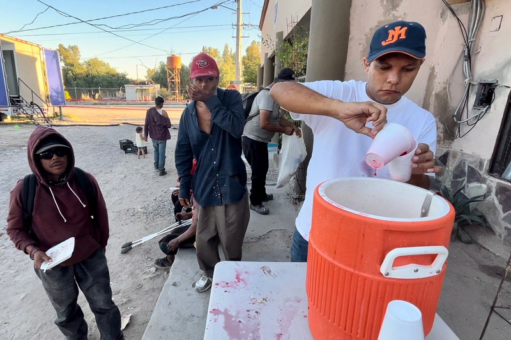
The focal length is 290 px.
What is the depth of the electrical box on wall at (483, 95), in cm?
292.8
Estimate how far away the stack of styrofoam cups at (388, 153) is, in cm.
92.5
